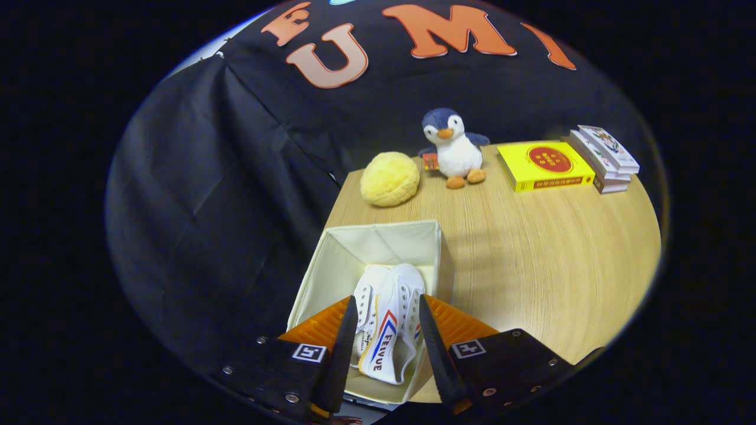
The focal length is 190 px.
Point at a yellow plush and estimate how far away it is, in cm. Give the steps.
Pixel: (390, 180)
Edges: (361, 179), (419, 179)
Apparent size = 419 − 361 = 58 px
Actual size ≈ 14.6 cm
Distance from the camera = focal length × actual size ÷ apparent size = 190 × 14.6 ÷ 58 = 47.8 cm
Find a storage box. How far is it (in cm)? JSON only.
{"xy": [355, 248], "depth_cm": 33.4}
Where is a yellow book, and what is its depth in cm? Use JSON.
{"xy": [544, 166], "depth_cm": 34.0}
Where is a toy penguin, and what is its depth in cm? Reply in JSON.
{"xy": [455, 148], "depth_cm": 40.8}
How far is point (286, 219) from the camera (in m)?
0.899
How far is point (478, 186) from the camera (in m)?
0.444
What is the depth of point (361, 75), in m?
0.493
